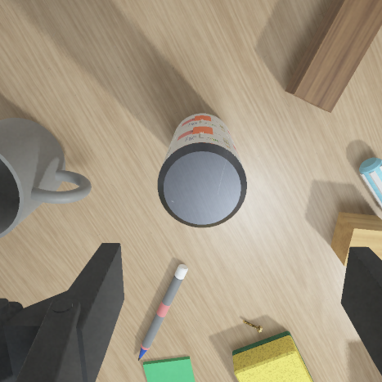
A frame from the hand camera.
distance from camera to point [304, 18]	0.305 m
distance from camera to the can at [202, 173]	0.212 m
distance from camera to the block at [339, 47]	0.280 m
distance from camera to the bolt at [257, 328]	0.403 m
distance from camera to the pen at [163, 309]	0.391 m
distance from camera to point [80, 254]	0.384 m
